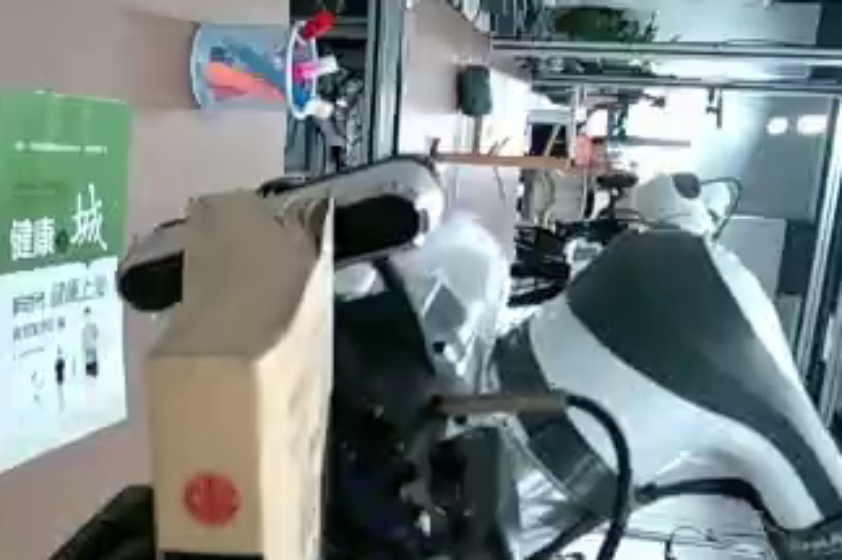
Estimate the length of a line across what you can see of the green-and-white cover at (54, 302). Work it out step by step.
Real span ≈ 23.4 cm
Opposite edges: (54, 95), (54, 446)
Span in pixels = 446 − 95 = 351 px
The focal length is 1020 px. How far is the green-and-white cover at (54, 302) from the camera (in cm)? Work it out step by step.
Distance from the camera = focal length × real span / span in pixels = 1020 × 23.4 / 351 = 68.0 cm
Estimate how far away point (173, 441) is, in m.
0.093
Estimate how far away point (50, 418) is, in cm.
69.1
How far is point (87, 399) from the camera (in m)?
0.736
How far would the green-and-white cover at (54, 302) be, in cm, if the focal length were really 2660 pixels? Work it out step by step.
Distance from the camera = focal length × real span / span in pixels = 2660 × 23.4 / 351 = 177.3 cm
